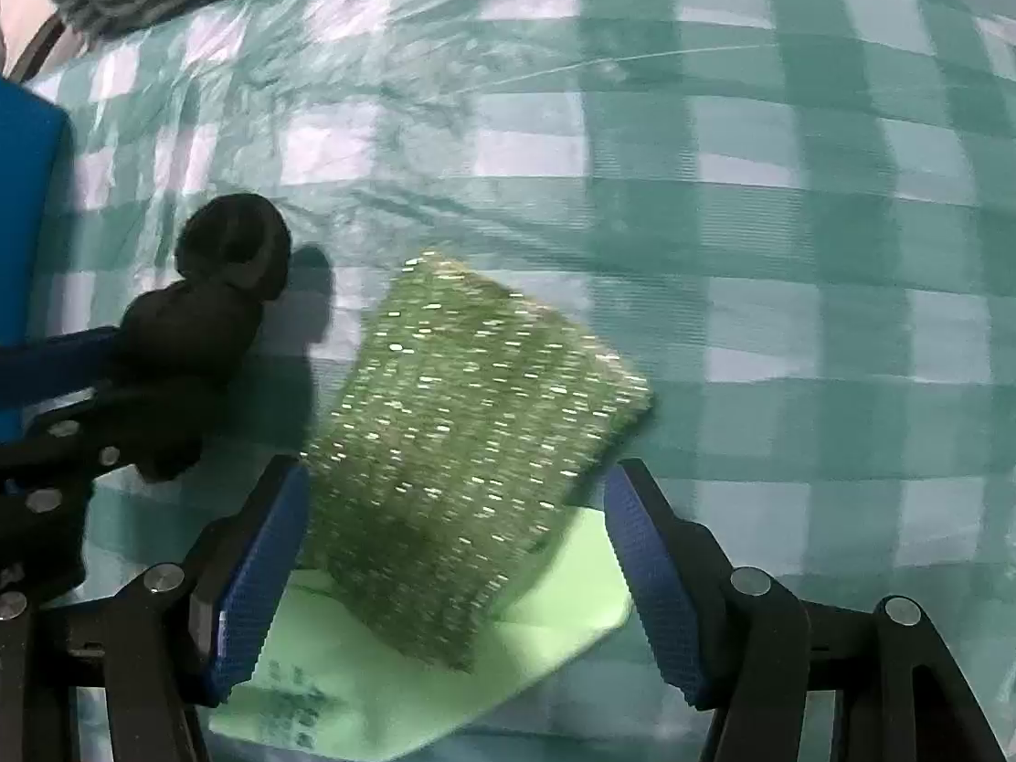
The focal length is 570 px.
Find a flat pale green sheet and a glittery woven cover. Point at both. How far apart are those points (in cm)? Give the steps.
Flat pale green sheet: at (406, 696), depth ≈ 15.4 cm
Glittery woven cover: at (470, 440), depth ≈ 14.7 cm
Gap across the image ≈ 9.2 cm
Depth gap = 15.4 − 14.7 = 0.7 cm
Straight-line distance = √(gap across the image² + depth gap²) = √(9.2² + 0.7²) = 9.2 cm
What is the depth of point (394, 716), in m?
0.155
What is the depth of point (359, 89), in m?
0.188
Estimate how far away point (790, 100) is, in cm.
15.0
